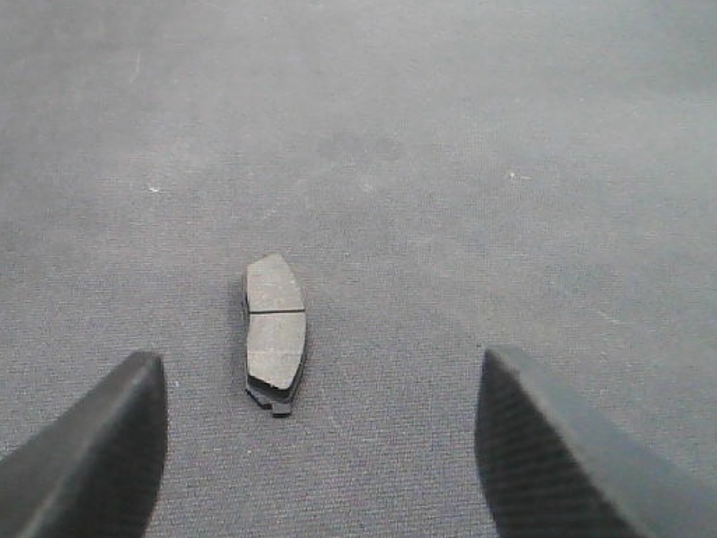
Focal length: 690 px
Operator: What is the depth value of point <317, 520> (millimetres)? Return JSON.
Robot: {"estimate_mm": 338}
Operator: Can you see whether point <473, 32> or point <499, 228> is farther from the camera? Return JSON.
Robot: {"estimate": "point <473, 32>"}
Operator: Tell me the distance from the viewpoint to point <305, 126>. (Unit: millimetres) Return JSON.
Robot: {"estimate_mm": 577}
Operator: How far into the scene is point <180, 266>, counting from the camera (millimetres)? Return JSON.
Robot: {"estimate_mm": 442}
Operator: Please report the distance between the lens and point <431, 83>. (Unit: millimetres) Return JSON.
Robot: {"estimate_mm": 657}
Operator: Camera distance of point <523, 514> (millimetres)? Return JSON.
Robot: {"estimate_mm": 105}
